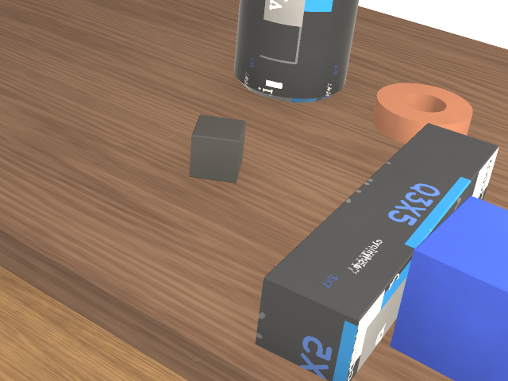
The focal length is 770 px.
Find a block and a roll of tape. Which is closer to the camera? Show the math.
Block: pixel (217, 148), depth ~ 46.5 cm
Roll of tape: pixel (411, 121), depth ~ 53.5 cm
Comparison: 46.5 < 53.5
Closer: block
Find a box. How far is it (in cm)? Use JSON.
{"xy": [367, 255], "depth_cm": 35.5}
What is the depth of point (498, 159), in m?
0.538
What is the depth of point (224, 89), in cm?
59.6
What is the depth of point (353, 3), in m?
0.562
